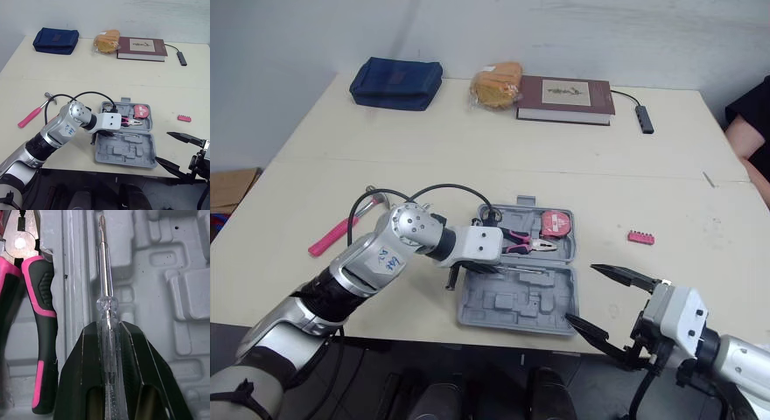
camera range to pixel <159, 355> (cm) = 6.8
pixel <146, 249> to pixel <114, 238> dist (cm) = 3.0
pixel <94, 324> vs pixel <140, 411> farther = pixel <94, 324>
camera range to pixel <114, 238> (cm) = 10.8
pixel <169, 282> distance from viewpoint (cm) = 11.3
